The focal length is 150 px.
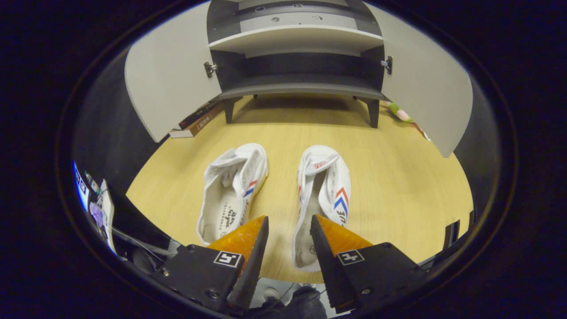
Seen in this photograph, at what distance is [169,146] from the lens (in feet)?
1.386

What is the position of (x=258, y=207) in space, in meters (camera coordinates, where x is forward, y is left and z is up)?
(0.229, 0.046, -0.085)

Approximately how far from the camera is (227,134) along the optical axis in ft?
1.315

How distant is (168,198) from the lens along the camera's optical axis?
0.837 ft

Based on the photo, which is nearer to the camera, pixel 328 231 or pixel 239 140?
pixel 328 231

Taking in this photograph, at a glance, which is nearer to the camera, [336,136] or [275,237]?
[275,237]

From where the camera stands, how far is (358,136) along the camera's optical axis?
32.5cm

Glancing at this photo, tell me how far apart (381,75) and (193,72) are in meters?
0.474

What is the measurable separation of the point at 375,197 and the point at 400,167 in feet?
0.391

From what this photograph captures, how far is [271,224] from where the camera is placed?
20.6cm

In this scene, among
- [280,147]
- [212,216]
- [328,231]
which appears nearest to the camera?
[328,231]

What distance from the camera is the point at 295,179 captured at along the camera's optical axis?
0.259 m

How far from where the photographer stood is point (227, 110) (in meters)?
0.417

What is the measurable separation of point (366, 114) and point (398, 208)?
36.1cm

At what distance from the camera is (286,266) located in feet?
0.505

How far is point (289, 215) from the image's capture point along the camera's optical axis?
0.213 metres

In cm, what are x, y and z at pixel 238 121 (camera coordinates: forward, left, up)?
(44.8, 15.9, 16.3)

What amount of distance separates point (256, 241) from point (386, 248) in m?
0.097

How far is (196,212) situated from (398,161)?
18.09 inches

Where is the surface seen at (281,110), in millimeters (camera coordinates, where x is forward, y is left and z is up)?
(464, 11, 209)

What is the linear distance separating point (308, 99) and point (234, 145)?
1.179ft

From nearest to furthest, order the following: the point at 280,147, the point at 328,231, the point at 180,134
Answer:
1. the point at 328,231
2. the point at 280,147
3. the point at 180,134

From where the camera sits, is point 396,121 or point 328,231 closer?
point 328,231
